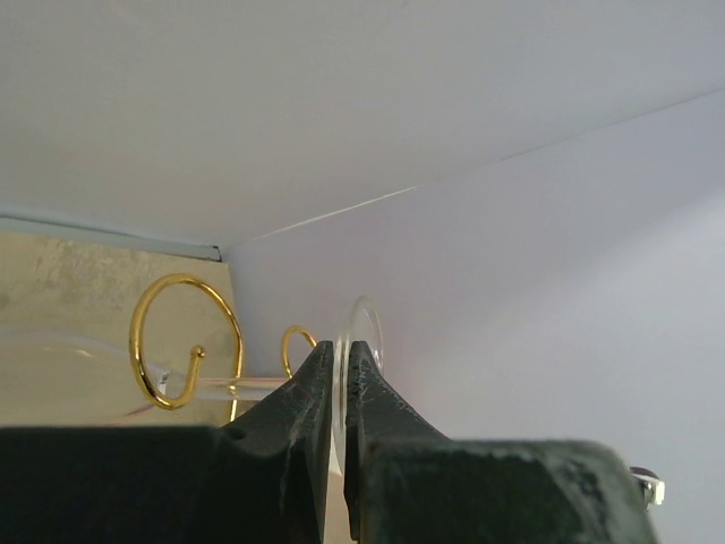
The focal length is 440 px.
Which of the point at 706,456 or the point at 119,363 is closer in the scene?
the point at 119,363

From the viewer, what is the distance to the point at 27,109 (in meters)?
0.315

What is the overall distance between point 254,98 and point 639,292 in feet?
1.941

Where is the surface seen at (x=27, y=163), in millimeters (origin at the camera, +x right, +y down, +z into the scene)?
(-300, -99, 383)

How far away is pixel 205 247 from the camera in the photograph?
0.781 meters

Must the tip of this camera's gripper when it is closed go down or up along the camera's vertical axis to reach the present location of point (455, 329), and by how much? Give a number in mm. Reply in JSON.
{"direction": "down", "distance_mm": 62}

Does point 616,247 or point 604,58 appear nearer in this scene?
point 604,58

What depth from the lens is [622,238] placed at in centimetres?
65.3

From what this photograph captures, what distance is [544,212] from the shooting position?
2.260 ft

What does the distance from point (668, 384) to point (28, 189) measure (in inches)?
32.49

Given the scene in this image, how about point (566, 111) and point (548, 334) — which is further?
point (548, 334)

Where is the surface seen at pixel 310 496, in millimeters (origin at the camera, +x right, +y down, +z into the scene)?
(-9, 34, 68)

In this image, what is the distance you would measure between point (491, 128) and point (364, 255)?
1.004 feet

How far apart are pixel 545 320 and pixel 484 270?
0.121m

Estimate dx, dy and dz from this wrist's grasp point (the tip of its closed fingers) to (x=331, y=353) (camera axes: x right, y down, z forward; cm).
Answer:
(-0.3, -0.2, -1.9)

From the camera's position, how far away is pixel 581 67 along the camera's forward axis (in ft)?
1.514

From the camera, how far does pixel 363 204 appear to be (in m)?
0.777

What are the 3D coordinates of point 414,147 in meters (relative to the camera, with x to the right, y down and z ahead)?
(0.060, -0.167, 0.576)

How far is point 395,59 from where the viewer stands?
36.9 centimetres

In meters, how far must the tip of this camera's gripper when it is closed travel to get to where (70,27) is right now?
0.260

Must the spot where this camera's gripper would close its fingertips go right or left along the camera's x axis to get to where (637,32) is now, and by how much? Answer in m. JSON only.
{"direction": "right", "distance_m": 0.265}

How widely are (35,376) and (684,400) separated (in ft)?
2.638

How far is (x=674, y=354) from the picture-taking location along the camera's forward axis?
624 millimetres

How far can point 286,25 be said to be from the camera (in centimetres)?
29.7

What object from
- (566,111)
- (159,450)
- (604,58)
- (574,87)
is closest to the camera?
(159,450)

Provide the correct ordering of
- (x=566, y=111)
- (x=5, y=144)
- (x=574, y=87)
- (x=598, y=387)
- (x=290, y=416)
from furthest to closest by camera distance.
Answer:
(x=598, y=387) → (x=566, y=111) → (x=574, y=87) → (x=5, y=144) → (x=290, y=416)

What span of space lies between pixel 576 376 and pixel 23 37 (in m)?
0.719
